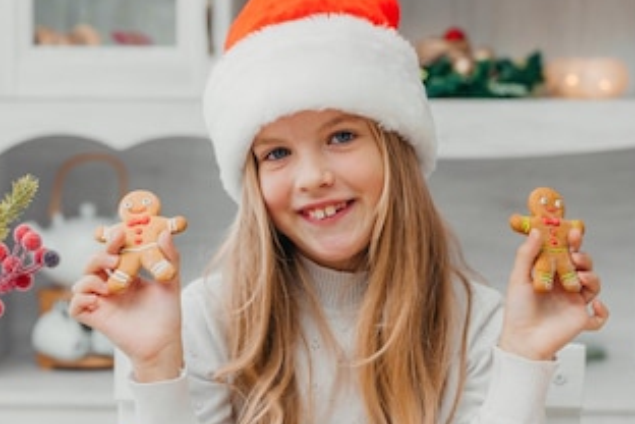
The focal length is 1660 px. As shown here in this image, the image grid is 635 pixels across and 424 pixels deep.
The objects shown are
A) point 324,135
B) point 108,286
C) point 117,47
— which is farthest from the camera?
point 117,47

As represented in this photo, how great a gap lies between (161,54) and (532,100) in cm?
67

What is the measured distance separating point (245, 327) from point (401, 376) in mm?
182

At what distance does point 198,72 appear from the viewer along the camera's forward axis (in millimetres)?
2978

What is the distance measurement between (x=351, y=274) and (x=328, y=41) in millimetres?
267

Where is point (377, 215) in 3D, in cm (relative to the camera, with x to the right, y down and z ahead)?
(7, 0, 184)

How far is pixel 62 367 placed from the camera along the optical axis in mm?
3083

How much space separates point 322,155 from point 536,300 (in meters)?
0.32

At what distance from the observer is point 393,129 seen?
190 centimetres

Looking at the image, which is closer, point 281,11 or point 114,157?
point 281,11

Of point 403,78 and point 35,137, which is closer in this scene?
point 403,78

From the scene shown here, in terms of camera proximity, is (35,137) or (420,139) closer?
(420,139)

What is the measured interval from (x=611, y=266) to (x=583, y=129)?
0.47m

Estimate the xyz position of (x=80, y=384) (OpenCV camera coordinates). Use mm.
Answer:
(-427, 309, 2975)

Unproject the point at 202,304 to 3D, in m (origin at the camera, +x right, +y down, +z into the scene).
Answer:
(-0.13, 0.10, 1.86)

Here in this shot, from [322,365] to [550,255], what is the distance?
0.37m

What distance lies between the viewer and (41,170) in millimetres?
3311

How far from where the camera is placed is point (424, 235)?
1.88 metres

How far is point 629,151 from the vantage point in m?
3.34

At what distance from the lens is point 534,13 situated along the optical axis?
330cm

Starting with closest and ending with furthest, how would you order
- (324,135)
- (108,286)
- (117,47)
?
(108,286)
(324,135)
(117,47)

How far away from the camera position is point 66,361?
121 inches

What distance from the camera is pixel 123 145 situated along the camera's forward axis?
2.99 meters
